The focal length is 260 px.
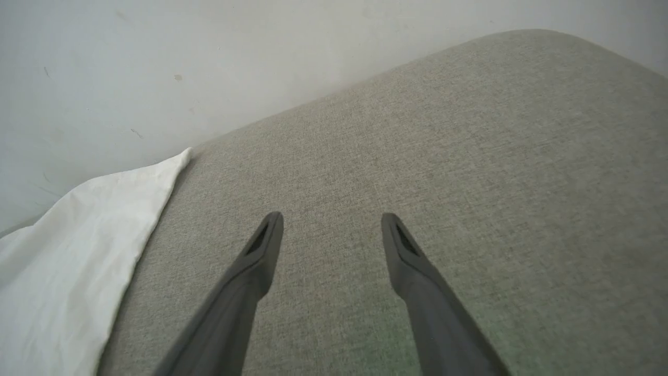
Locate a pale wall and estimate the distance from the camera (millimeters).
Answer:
(156, 63), 334 millimeters

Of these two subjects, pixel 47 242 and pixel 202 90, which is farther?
pixel 202 90

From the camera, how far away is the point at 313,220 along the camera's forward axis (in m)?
0.158

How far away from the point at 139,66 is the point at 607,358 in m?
0.487

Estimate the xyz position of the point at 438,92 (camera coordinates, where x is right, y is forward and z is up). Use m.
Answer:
(0.087, 0.211, 0.078)

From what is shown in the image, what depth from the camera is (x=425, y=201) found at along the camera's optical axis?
144mm

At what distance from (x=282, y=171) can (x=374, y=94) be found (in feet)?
0.389

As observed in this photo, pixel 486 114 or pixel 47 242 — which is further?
pixel 47 242

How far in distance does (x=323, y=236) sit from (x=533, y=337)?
0.102 m

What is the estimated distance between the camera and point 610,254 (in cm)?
10.2

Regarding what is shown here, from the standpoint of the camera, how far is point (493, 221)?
0.126m

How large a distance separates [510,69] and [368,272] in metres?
0.204

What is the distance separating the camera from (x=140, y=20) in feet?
0.973

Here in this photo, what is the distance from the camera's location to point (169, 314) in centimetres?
14.6

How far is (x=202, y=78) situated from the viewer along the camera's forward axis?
0.356 meters

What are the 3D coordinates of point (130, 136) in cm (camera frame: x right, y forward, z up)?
(-32.6, 40.5, 8.1)

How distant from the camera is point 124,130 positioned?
39.6 centimetres

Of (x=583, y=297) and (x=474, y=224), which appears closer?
(x=583, y=297)
